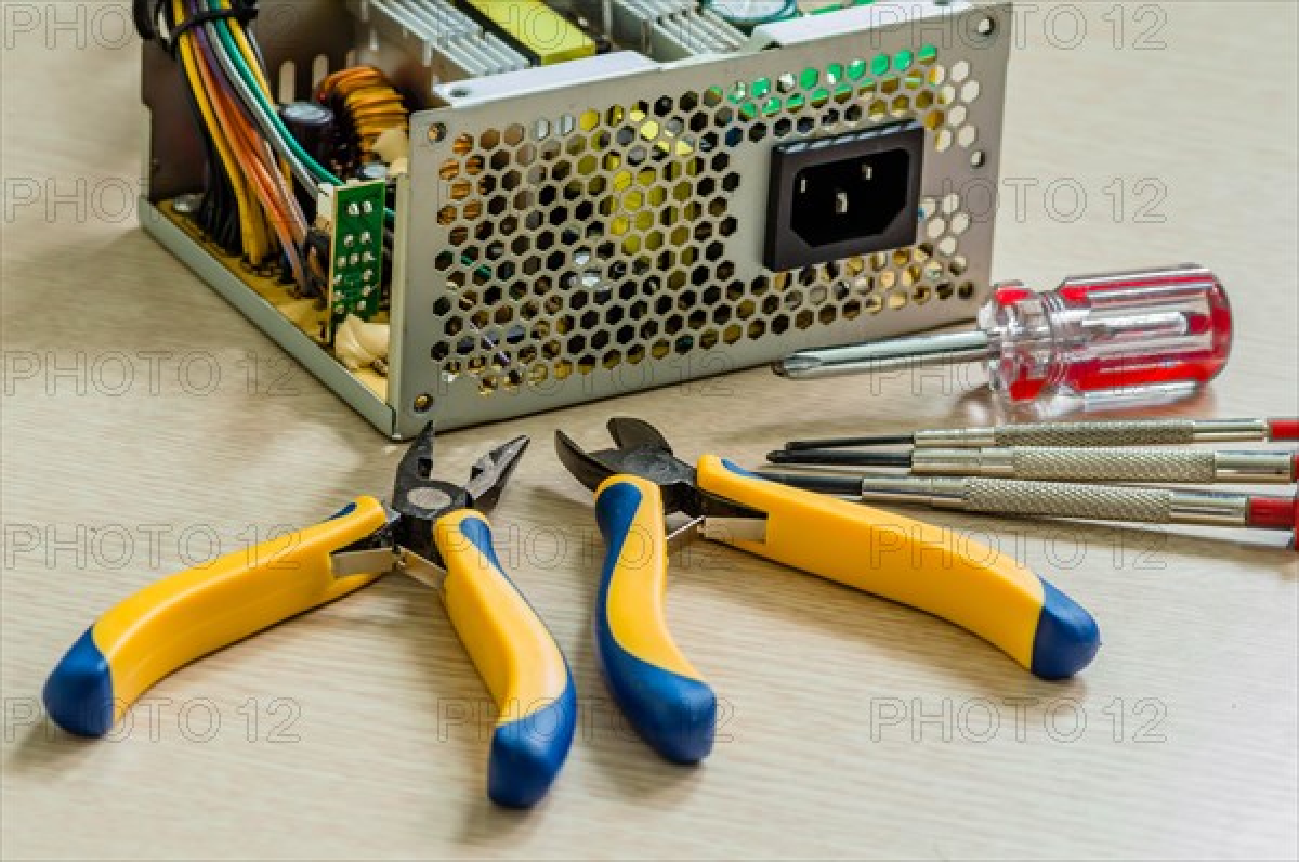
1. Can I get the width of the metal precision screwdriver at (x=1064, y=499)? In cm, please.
~0.5 cm
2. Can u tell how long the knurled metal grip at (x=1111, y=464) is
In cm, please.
~6.8 cm
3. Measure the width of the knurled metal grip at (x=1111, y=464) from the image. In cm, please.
~0.5 cm
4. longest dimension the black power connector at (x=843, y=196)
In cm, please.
~3.3 cm
